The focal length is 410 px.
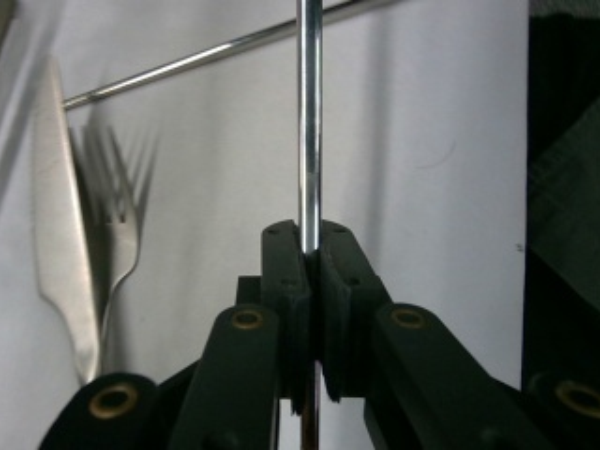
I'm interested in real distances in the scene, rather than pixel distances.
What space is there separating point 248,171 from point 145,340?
0.080m

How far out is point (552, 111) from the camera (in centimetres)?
22.3

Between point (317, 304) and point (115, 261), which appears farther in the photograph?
point (115, 261)

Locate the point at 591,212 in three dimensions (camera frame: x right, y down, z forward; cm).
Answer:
(14.5, -0.6, 21.4)

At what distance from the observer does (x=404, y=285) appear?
16.0 cm

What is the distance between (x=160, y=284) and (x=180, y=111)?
0.078 metres

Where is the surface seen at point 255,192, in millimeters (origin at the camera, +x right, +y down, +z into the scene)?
(-19, -14, 170)

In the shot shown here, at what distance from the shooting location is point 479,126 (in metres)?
0.175

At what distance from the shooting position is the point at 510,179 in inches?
6.64

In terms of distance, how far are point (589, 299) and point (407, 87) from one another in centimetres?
13.7

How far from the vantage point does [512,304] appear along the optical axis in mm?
157

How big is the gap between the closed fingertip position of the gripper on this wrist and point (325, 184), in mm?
62

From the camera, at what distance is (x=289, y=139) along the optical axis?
176 millimetres

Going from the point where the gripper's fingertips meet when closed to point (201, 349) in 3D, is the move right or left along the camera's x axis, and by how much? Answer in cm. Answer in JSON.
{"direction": "left", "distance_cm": 3.9}

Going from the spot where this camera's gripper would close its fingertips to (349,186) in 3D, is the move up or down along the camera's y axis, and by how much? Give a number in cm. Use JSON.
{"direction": "up", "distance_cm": 2.3}

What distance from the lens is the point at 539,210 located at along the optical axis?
0.714 feet

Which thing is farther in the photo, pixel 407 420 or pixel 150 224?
pixel 150 224

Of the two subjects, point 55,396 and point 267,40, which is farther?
point 267,40

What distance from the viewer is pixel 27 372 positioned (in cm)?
15.3

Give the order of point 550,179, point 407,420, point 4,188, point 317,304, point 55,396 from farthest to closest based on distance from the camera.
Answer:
1. point 550,179
2. point 4,188
3. point 55,396
4. point 317,304
5. point 407,420

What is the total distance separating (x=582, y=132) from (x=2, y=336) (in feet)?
0.948

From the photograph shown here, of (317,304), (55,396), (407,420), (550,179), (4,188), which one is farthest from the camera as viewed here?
(550,179)

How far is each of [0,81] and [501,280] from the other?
0.240 meters

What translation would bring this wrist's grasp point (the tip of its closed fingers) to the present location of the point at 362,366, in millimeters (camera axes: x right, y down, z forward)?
(11, 20, -35)

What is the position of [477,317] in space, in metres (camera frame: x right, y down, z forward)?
(0.066, 0.035, 0.157)

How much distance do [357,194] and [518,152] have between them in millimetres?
67

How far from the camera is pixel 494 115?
176mm
